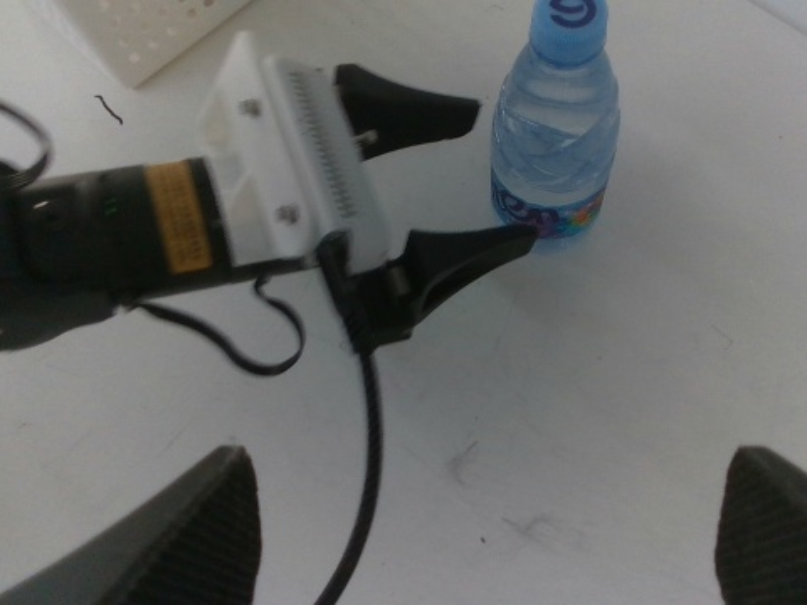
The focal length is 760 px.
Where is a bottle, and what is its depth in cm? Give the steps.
Pixel: (557, 143)
Edges: (493, 120), (619, 120)
Span in pixels = 619 - 493 = 126 px
True span ~ 5.8 cm
Distance = focal length * true span / span in pixels = 760 * 5.8 / 126 = 35.0 cm
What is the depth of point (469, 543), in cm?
38.0
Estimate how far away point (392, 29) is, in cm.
50.9
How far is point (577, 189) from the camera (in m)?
0.378
